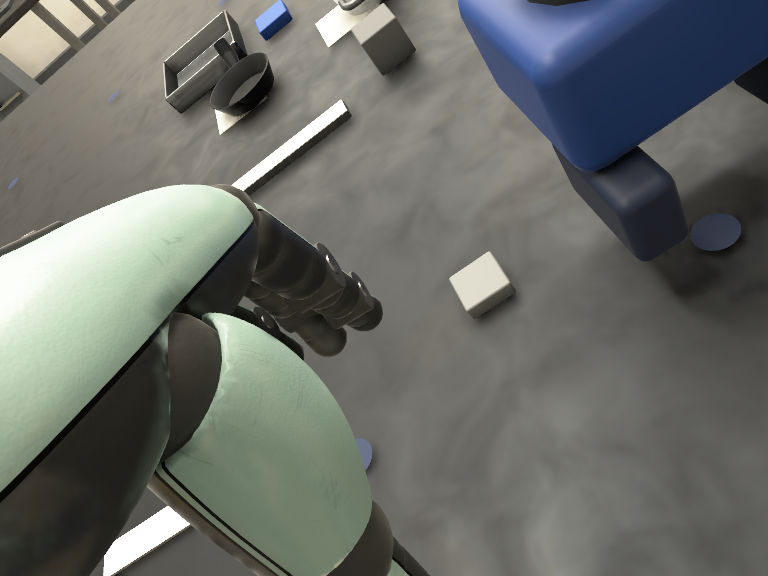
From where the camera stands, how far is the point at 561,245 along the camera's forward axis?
0.471 metres

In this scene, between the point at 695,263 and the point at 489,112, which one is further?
the point at 489,112

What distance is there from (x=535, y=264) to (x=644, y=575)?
227 mm

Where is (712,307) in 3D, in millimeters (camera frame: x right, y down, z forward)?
(207, 12, 385)

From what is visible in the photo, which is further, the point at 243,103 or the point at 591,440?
the point at 243,103

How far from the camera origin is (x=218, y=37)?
1.090m

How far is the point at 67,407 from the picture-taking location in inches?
2.53

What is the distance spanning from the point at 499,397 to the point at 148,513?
1.150 feet

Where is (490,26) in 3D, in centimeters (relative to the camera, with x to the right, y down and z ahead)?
(6.0, -14.7, 34.3)

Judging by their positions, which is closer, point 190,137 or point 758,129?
point 758,129

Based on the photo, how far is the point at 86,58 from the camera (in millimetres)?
1541

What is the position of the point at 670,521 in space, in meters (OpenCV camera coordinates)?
(0.158, 0.129, 0.337)

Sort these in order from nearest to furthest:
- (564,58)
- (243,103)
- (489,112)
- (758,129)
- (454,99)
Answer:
1. (564,58)
2. (758,129)
3. (489,112)
4. (454,99)
5. (243,103)

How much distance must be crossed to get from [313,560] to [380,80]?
2.303 ft

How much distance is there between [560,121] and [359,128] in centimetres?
41.3

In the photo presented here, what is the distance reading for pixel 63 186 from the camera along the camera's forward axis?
1143mm

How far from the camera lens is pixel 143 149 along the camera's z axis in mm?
1026

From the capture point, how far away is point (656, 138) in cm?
47.5

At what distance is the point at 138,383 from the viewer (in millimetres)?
74

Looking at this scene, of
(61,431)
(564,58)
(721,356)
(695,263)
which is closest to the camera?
(61,431)

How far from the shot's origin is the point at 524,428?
1.345 feet

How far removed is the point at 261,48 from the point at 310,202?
42.9cm

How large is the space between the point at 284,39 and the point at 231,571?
0.769 metres
